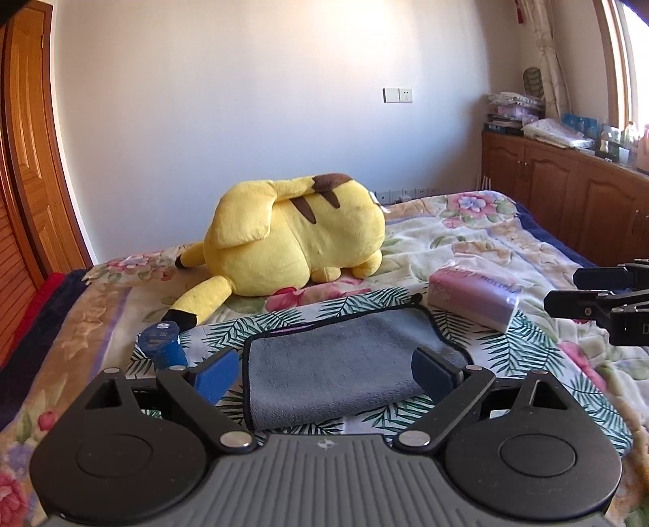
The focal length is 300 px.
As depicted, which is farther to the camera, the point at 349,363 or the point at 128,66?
the point at 128,66

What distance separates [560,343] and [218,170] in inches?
60.86

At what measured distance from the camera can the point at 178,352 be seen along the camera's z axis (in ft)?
1.277

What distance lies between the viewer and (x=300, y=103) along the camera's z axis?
1.318 meters

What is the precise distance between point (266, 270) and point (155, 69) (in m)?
1.369

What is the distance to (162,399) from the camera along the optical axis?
3.26 inches

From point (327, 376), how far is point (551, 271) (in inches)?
23.19

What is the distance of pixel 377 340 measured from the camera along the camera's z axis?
425mm

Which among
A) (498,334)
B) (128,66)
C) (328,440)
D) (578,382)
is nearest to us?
(328,440)

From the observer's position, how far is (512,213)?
0.837m

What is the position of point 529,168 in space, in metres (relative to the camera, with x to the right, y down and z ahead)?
(1.059, -0.589, 1.240)

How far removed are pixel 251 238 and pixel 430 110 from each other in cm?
145.2

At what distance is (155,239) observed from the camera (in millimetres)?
1504

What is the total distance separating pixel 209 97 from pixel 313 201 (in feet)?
3.642

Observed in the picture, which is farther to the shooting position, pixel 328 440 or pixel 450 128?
pixel 450 128

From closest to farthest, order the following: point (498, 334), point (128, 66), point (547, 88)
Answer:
1. point (498, 334)
2. point (128, 66)
3. point (547, 88)

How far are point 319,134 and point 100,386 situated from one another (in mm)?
1558

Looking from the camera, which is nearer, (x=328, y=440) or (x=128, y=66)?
(x=328, y=440)

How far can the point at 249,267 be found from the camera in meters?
0.547

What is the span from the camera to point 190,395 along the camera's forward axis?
0.077m

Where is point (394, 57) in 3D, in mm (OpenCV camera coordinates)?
(354, -1188, 1257)

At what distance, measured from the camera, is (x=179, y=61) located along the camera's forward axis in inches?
41.80

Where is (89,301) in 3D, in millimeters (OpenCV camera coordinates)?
(-564, 49, 549)
